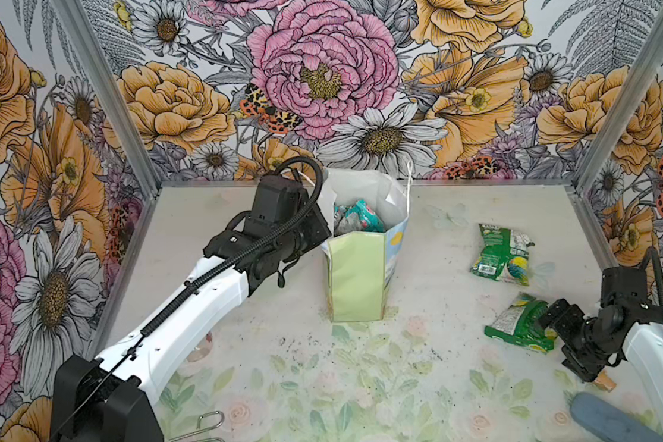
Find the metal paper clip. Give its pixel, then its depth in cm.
(187, 437), 82.8 cm
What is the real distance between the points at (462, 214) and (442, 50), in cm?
41.3
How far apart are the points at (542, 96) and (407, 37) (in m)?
0.364
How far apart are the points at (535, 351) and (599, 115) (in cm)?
62.2
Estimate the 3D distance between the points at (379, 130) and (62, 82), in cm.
69.4
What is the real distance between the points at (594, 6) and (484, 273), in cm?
59.7
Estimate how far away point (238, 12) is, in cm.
92.0
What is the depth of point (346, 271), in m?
0.835
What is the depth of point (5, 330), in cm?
74.5
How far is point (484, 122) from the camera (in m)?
1.122
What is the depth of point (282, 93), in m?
1.064
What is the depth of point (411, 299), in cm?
100.8
